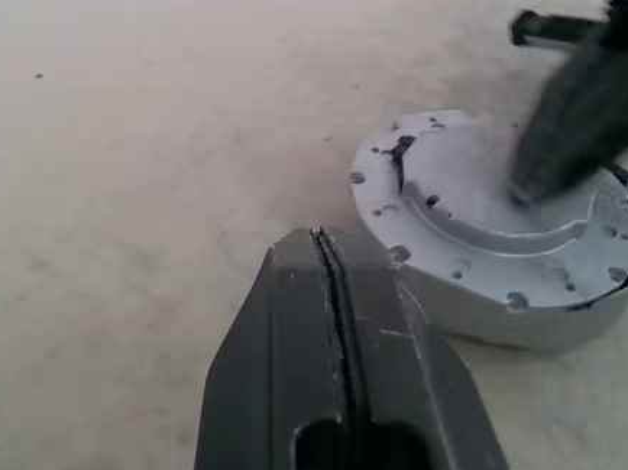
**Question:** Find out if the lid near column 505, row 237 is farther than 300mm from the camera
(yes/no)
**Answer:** No

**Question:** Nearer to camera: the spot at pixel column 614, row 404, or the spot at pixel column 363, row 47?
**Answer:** The spot at pixel column 614, row 404 is closer to the camera.

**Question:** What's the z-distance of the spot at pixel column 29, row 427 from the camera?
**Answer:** It's 158mm away.

